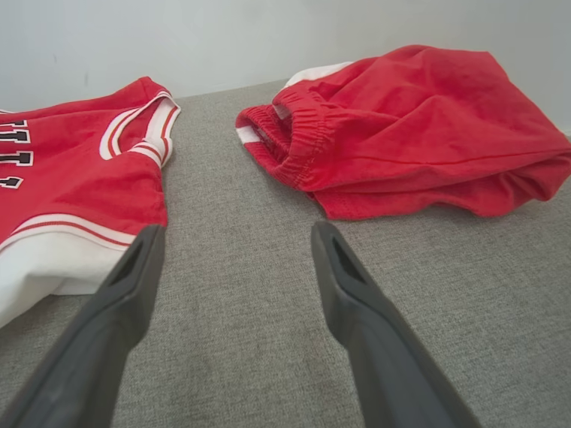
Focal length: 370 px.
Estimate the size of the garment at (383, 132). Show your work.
Real size: about 18.7 cm
Endpoints: (239, 136), (555, 128)
Apparent size = sqrt((555 - 239)^2 + (136 - 128)^2) = 316 px
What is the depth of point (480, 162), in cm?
18.7
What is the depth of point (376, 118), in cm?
19.6
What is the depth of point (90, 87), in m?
0.54
